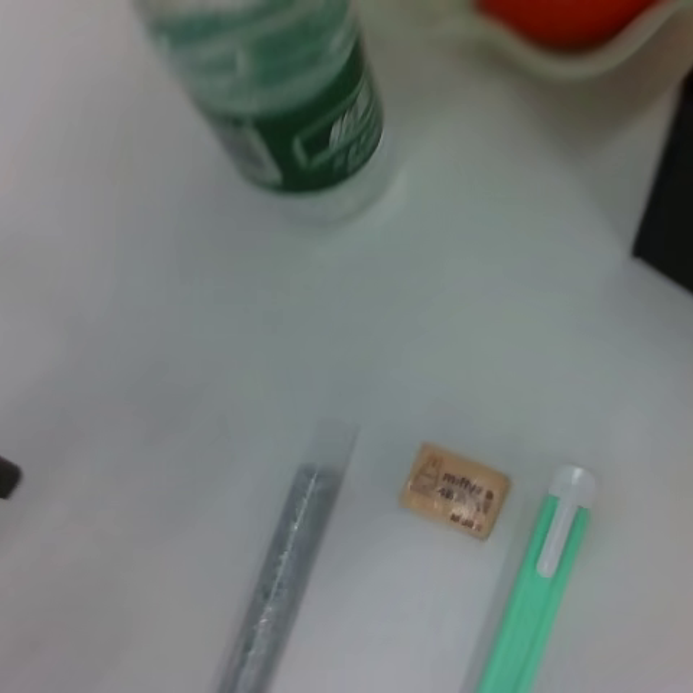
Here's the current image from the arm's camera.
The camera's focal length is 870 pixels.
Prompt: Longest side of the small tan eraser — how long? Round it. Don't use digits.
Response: three centimetres

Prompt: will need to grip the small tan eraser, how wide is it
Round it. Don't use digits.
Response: two centimetres

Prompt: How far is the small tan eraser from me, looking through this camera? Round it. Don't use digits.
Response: twenty-eight centimetres

